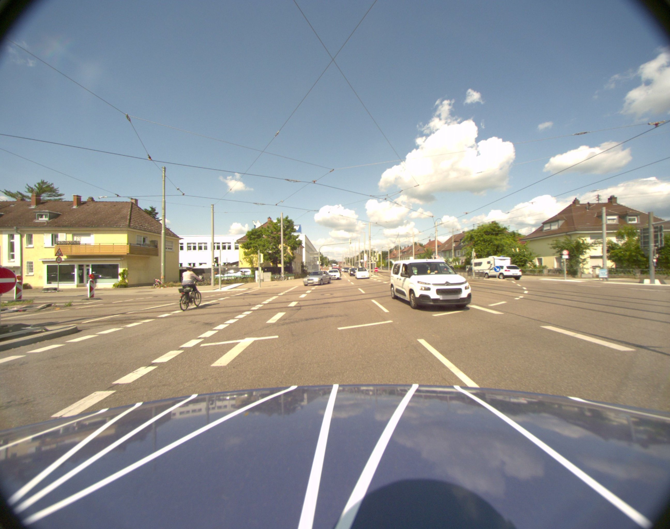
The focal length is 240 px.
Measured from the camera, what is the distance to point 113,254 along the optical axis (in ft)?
77.8

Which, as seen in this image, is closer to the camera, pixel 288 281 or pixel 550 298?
pixel 550 298

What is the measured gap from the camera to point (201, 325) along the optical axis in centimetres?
732

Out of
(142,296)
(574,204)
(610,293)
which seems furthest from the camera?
(574,204)

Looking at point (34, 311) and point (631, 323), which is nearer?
point (631, 323)

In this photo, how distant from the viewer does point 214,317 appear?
333 inches

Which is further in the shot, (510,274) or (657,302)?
(510,274)

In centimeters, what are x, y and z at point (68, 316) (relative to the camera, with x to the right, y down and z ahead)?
(-1074, 199, 944)

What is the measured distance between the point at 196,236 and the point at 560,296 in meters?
67.3

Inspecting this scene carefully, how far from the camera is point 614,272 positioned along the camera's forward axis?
28.0m

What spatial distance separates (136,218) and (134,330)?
92.4 ft

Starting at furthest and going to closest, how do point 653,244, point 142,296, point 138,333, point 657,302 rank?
point 653,244, point 142,296, point 657,302, point 138,333

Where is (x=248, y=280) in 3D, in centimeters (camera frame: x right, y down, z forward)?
(-1028, 151, 2738)

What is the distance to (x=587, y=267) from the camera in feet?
105

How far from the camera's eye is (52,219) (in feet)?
83.4

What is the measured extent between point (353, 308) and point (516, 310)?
5767 mm

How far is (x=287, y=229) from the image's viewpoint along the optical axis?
33.5 m

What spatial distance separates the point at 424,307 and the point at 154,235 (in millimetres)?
32613

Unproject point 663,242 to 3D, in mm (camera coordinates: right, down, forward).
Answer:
(34958, -2677, 25131)

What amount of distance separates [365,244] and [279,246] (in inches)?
845

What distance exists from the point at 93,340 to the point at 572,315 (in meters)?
13.8

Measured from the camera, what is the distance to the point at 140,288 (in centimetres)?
2448

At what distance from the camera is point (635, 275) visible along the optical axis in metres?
26.6
